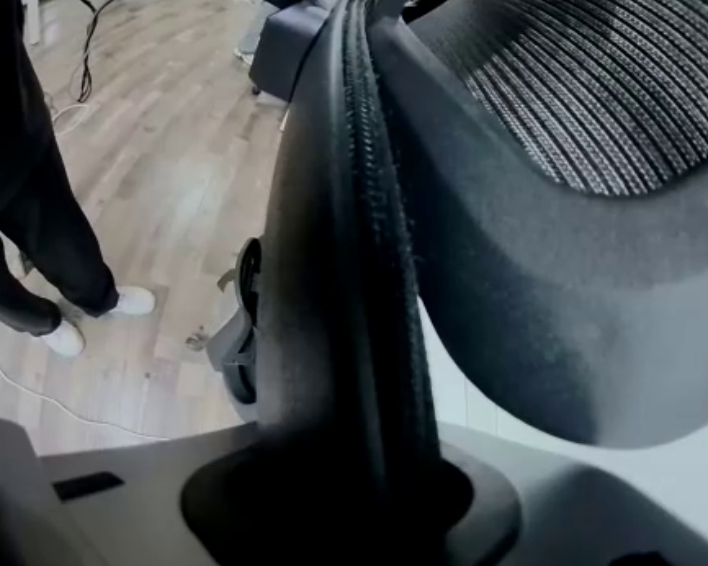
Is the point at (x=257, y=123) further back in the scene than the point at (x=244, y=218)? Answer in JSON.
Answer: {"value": true}
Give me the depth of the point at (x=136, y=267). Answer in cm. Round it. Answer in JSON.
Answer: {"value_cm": 81}
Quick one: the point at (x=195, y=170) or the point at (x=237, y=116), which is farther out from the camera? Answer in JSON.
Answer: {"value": "point at (x=237, y=116)"}
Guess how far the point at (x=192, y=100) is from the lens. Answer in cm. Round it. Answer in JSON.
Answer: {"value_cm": 119}
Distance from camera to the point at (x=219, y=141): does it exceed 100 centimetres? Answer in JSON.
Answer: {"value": true}
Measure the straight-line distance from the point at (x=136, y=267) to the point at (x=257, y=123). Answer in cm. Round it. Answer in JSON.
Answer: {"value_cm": 120}
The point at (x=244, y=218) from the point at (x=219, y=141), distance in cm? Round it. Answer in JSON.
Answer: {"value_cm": 54}
